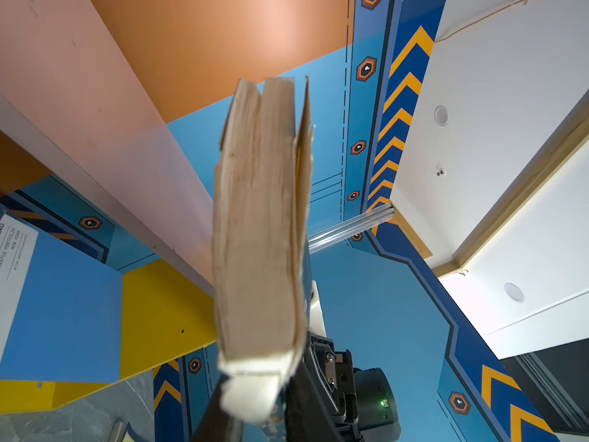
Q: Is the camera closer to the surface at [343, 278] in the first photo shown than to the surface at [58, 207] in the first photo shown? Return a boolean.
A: false
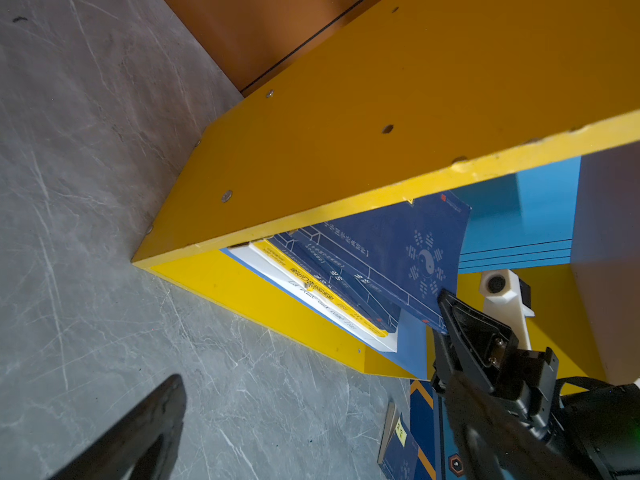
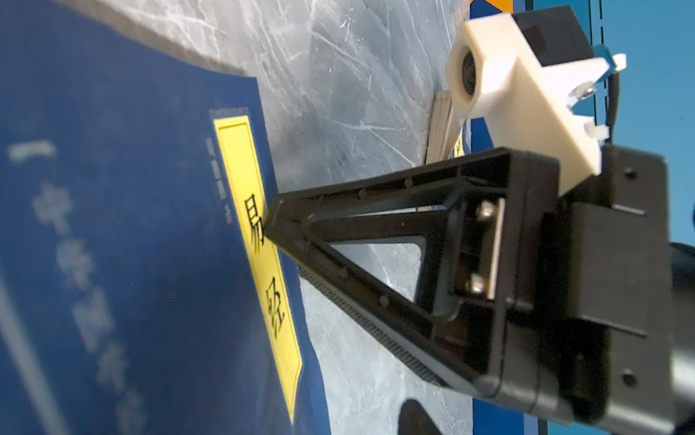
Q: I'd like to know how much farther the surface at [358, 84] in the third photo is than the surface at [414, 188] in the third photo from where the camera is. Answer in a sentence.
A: I'd say 0.102 m.
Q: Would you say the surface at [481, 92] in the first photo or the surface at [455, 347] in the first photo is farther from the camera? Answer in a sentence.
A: The more distant is the surface at [481, 92] in the first photo.
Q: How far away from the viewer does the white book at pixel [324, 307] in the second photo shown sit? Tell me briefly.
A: Somewhere near 0.267 m.
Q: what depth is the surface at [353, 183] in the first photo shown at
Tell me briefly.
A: 0.791 m or so.
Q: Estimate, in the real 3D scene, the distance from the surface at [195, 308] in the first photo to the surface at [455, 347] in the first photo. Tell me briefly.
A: Around 0.708 m.
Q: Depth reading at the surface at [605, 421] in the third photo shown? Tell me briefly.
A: Depth: 0.086 m.
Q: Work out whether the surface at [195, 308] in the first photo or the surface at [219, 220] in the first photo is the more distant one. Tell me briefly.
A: The surface at [195, 308] in the first photo.
